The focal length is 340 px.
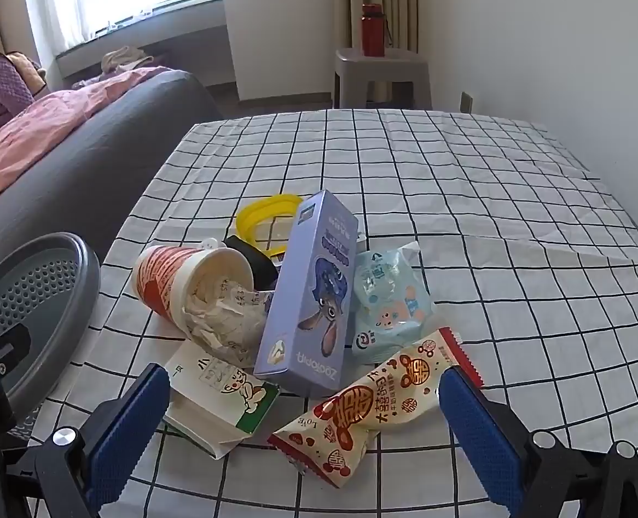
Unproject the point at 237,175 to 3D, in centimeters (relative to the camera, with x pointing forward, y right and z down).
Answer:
(42.6, -10.7, -11.0)

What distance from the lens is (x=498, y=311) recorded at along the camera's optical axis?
0.248 meters

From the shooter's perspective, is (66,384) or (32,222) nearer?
(66,384)

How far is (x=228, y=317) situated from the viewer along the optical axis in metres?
0.199

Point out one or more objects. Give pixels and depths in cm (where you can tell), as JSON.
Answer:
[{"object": "red-and-cream snack wrapper", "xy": [370, 400], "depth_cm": 18.1}, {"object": "paper cup", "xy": [190, 285], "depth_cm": 20.0}, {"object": "yellow ring", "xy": [266, 224]}, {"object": "milk carton", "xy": [222, 400], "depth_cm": 18.4}, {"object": "bin", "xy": [30, 312], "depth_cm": 35.3}, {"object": "purple box", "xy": [311, 301], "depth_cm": 20.3}]

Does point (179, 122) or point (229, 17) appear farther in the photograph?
point (229, 17)

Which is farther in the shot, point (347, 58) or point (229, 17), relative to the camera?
point (229, 17)

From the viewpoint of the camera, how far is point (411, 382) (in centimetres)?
19.0

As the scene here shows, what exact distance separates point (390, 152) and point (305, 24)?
1655mm

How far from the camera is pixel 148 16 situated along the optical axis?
1763 millimetres

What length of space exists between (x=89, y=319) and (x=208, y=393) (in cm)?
15.5

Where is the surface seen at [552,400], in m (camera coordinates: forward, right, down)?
(0.185, 0.173, 0.101)

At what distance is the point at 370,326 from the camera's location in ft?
0.736

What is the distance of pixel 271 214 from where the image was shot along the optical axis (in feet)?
1.123

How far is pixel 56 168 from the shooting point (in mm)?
497

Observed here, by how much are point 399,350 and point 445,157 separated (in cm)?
33.7

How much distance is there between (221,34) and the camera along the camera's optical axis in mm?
1855

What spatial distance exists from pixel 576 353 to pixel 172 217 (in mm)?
428
